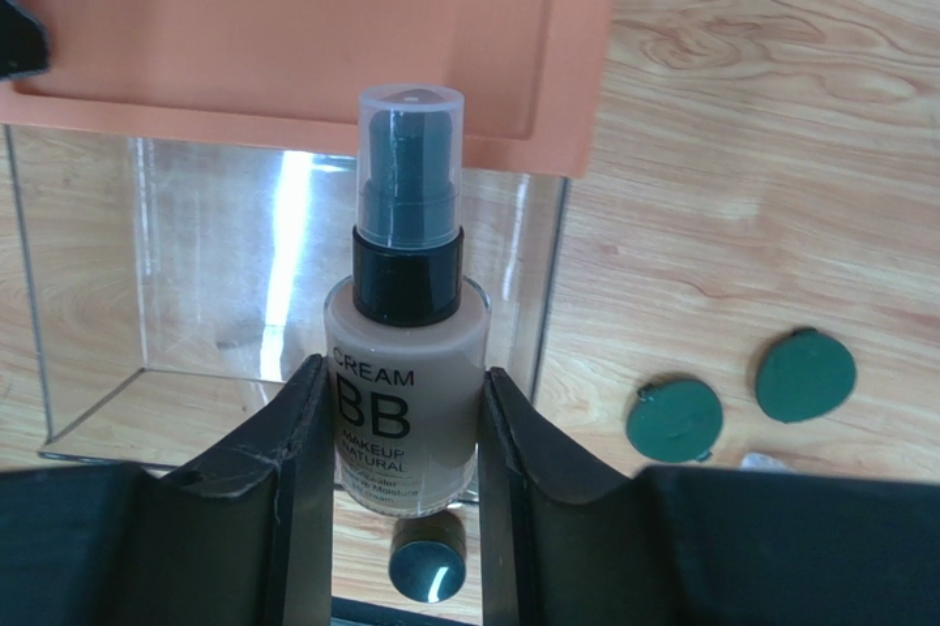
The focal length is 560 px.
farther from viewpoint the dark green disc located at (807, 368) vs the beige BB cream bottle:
The dark green disc.
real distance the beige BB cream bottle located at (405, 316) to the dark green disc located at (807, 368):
28.3 centimeters.
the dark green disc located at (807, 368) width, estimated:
5.3 centimeters.
